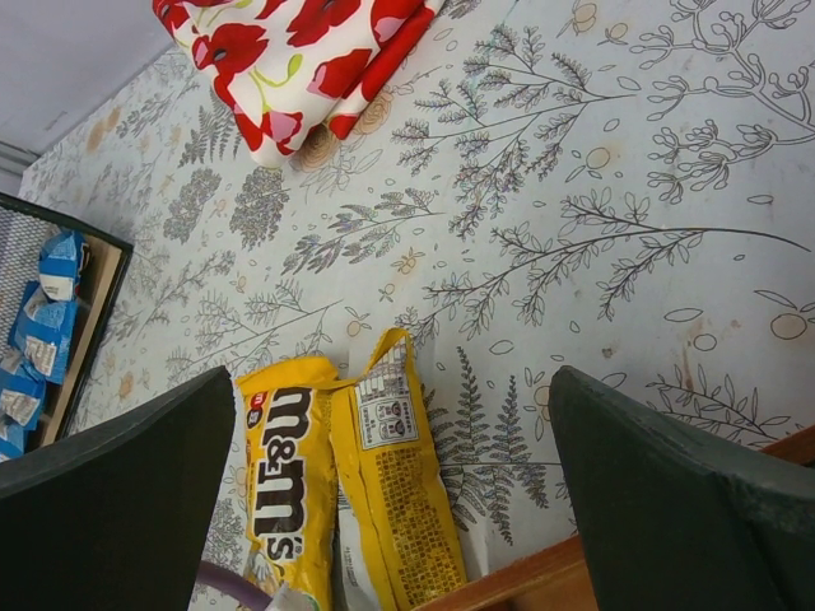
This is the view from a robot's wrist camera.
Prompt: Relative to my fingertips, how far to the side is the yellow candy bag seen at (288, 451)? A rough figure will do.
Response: 5 centimeters left

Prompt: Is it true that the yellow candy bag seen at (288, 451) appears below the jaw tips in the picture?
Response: yes

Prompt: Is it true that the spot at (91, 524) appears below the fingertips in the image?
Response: yes

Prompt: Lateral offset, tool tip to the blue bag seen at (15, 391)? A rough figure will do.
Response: 31 centimeters left

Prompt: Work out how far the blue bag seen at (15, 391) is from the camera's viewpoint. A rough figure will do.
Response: 45 centimeters

